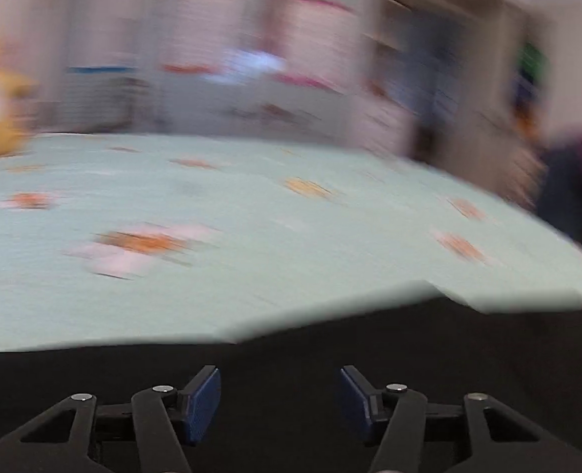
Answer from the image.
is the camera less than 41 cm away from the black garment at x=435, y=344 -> yes
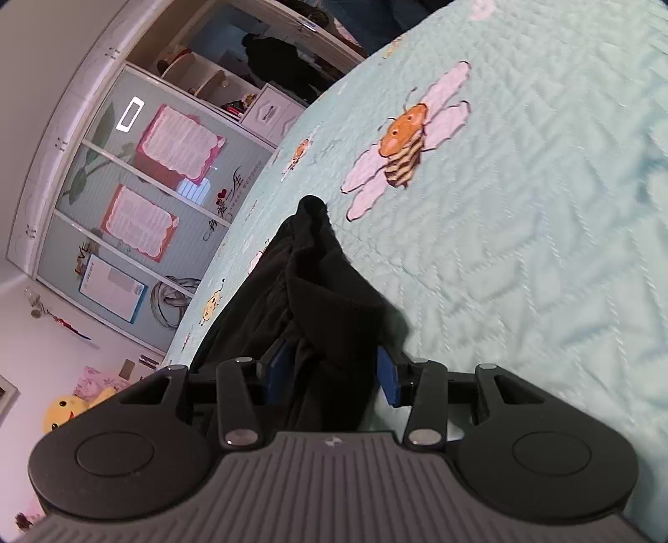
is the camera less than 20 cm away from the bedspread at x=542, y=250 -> yes
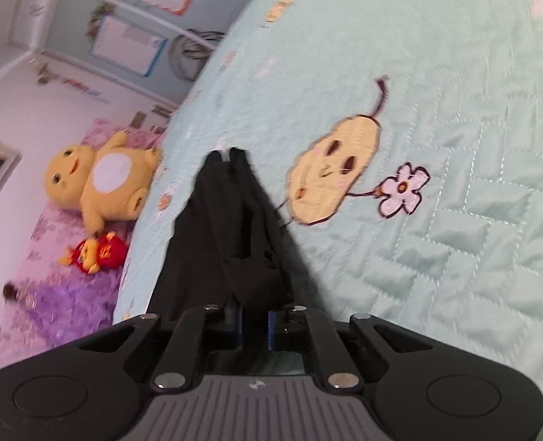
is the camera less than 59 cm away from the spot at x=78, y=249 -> no
